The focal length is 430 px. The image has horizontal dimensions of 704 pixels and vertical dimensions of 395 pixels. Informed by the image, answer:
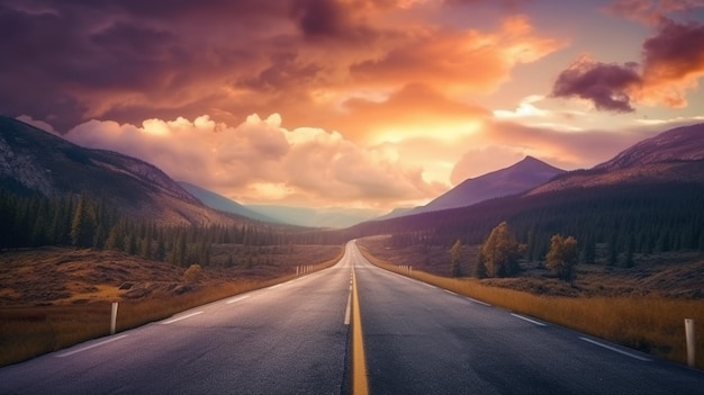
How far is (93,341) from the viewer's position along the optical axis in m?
9.66

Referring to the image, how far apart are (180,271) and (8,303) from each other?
95.6 feet

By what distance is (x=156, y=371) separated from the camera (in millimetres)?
6742

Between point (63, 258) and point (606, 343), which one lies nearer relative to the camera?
point (606, 343)

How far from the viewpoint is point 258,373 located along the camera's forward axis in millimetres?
6629

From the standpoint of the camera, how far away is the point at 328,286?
27438 millimetres

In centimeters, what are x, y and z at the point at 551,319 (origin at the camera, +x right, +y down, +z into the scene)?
(614, 374, 1323)

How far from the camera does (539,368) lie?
7.11 m

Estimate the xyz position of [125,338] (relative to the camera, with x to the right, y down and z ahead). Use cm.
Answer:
(-524, 325, 995)

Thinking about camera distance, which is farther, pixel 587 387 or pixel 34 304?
pixel 34 304

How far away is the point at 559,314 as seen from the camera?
13.5 metres

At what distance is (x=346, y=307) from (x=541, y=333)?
23.5 feet

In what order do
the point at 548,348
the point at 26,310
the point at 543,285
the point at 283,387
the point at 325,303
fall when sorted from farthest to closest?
the point at 543,285 → the point at 26,310 → the point at 325,303 → the point at 548,348 → the point at 283,387

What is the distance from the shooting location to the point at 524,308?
50.3 ft

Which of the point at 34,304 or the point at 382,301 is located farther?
the point at 34,304

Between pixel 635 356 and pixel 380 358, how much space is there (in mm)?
5153

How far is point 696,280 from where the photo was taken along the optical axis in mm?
67438

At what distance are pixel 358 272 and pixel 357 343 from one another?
38734 mm

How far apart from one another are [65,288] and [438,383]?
2514 inches

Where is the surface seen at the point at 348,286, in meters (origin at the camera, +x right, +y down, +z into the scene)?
(-0.25, 5.62, 27.22)

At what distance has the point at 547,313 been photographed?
1401 centimetres

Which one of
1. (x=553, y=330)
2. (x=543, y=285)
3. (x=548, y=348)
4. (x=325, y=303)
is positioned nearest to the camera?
(x=548, y=348)

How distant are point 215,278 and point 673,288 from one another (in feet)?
232
